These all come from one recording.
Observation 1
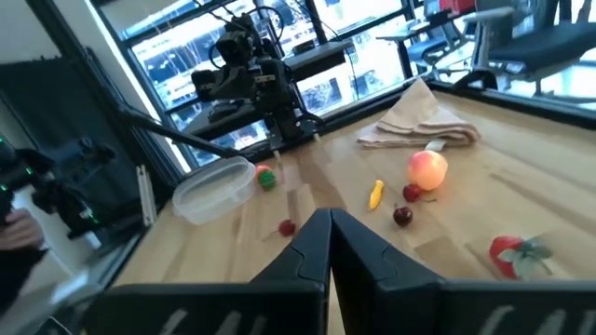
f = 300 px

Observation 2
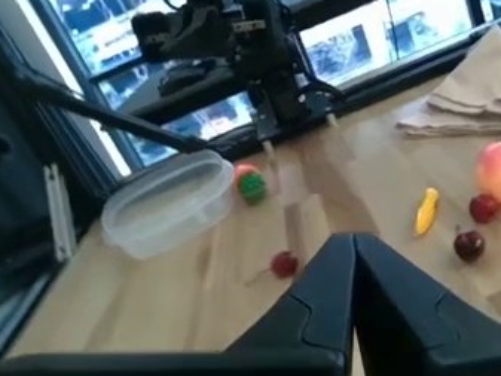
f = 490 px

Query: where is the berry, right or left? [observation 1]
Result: Right
